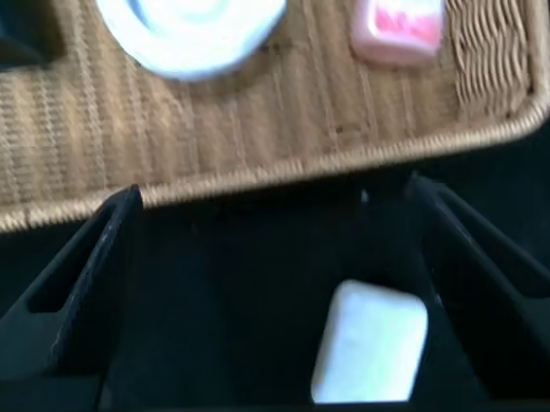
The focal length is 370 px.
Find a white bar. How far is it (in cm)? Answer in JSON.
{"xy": [369, 342], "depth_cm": 22.9}
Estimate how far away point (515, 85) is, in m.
0.202
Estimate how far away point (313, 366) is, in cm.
25.0
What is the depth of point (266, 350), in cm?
24.7
